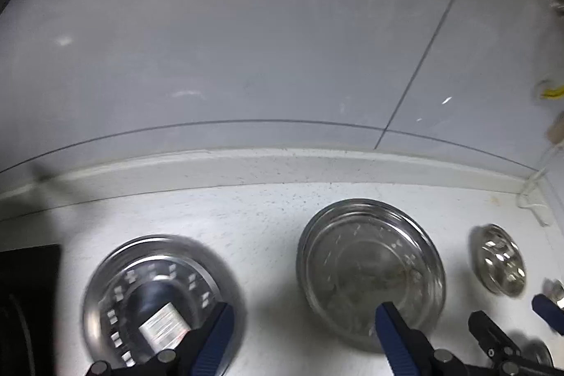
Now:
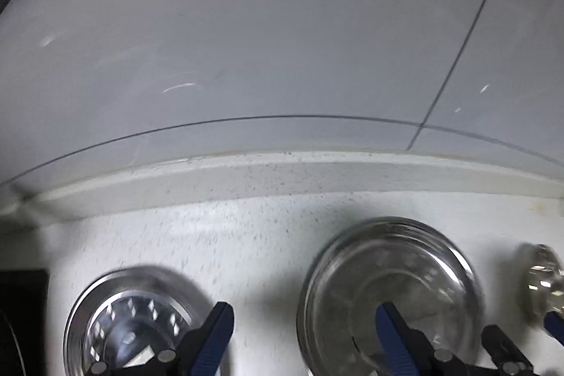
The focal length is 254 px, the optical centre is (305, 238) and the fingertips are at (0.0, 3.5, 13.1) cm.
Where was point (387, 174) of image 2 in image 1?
[359, 168]
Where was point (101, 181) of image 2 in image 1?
[123, 164]
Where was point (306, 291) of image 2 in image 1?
[300, 254]
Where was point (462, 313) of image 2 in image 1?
[425, 276]
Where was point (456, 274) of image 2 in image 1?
[417, 245]
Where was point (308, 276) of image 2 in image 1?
[300, 242]
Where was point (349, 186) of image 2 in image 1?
[329, 177]
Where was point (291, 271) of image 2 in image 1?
[287, 239]
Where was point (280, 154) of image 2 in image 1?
[279, 150]
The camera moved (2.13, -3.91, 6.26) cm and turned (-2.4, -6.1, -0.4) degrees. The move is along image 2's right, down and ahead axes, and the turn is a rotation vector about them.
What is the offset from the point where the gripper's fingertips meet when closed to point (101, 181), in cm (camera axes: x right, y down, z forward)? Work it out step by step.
In image 1: (123, 164)
Lens distortion: too large to triangulate
Depth by eye: about 18.2 cm
Right of the camera: about -19.9 cm
Down from the camera: about -5.5 cm
From the fingertips = (right, down, depth) - fingertips = (-19.9, -5.5, 18.2) - (0.0, 3.5, 13.1) = (-19.9, -9.0, 5.1) cm
Is that point where the fingertips would close? no
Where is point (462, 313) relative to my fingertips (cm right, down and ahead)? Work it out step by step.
In image 1: (425, 276)
Lens distortion: too large to triangulate
Depth by eye: about 20.8 cm
Right of the camera: about 15.5 cm
Down from the camera: about 7.5 cm
From the fingertips = (right, down, depth) - fingertips = (15.5, 7.5, 20.8) - (0.0, 3.5, 13.1) = (15.5, 4.0, 7.7) cm
Is that point where the fingertips would close? no
